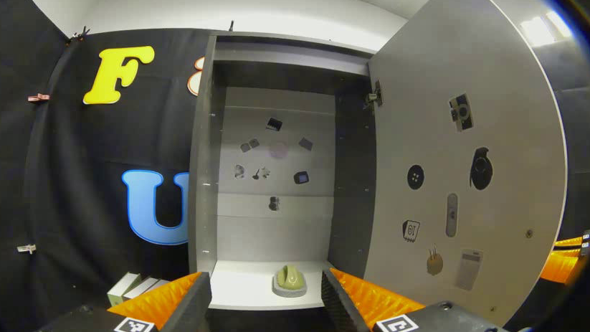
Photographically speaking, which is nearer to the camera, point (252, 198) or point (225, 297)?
point (225, 297)

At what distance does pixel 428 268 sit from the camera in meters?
0.271

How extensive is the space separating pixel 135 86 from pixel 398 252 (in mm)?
998

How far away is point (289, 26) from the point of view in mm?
947

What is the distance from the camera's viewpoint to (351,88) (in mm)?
622

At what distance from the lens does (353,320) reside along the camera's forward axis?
8.2 cm

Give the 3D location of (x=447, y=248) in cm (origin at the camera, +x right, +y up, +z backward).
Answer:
(21.7, -12.6, -24.8)

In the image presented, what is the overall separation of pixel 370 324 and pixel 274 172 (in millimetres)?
637

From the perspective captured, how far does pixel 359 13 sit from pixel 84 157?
171.1 centimetres

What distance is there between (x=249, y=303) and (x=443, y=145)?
1.597 ft

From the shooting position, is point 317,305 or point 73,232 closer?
point 317,305

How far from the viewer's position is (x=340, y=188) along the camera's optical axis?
679 mm

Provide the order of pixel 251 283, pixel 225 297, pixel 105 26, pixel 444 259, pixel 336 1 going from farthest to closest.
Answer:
pixel 336 1 > pixel 105 26 > pixel 251 283 > pixel 225 297 > pixel 444 259

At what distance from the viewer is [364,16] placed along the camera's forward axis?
1133 mm

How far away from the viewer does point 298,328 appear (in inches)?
19.64

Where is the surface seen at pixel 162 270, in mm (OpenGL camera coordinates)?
(-485, -456, -675)

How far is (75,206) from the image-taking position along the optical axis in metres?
0.547

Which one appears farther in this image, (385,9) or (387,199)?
(385,9)

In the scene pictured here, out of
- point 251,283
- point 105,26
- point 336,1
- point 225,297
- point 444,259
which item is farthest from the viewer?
point 336,1

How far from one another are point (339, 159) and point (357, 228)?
262mm

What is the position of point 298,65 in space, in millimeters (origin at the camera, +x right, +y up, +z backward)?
(14, 253, -468)

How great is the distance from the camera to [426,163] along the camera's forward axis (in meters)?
0.322

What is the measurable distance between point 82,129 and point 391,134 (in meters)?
0.997
